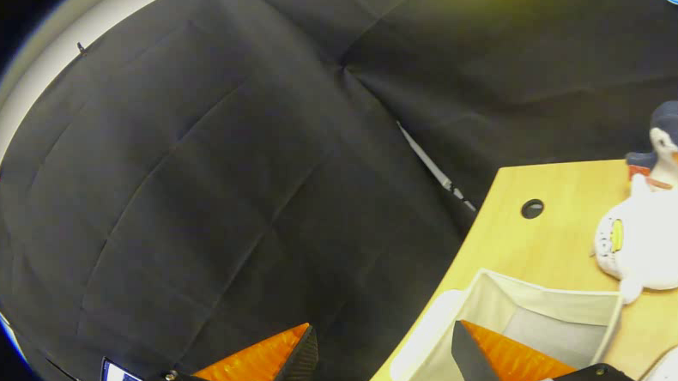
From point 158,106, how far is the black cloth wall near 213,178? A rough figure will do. ~316 mm
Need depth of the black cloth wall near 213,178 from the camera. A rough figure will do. ~715 mm
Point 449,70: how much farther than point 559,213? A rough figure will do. ~114 mm
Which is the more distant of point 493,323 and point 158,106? Point 158,106
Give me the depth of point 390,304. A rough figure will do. ~850 mm
